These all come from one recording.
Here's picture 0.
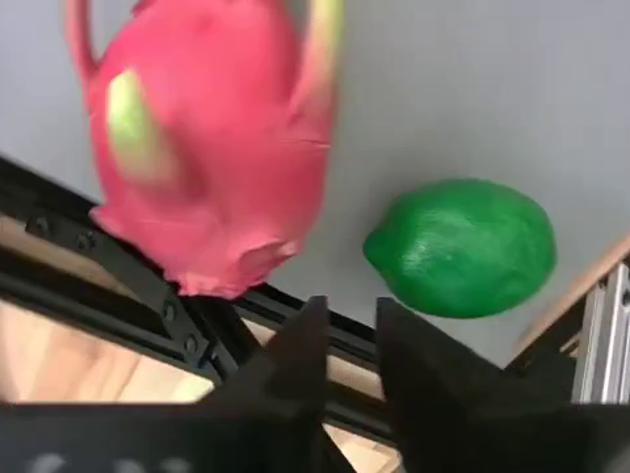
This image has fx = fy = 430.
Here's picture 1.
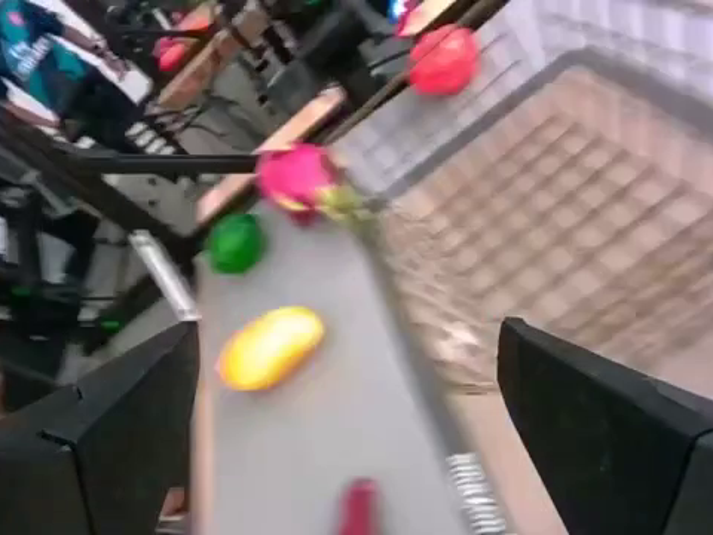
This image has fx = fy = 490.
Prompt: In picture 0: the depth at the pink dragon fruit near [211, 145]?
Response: 12.6 centimeters

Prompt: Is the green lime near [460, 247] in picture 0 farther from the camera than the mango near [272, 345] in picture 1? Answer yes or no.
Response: no

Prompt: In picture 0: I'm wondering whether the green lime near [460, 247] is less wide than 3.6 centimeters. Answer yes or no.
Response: no

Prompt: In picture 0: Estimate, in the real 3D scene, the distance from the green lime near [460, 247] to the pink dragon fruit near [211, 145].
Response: 10.6 centimeters

